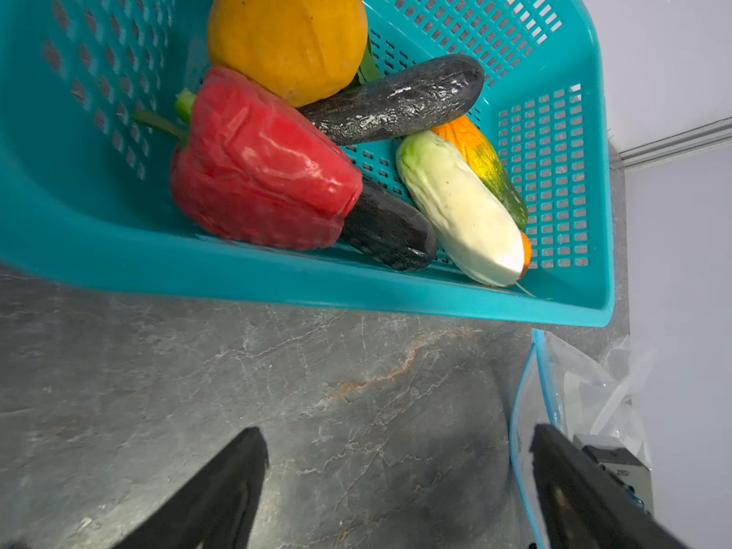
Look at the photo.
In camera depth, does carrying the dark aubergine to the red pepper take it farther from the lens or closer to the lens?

closer

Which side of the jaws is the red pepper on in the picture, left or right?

left

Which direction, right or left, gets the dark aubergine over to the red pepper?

left

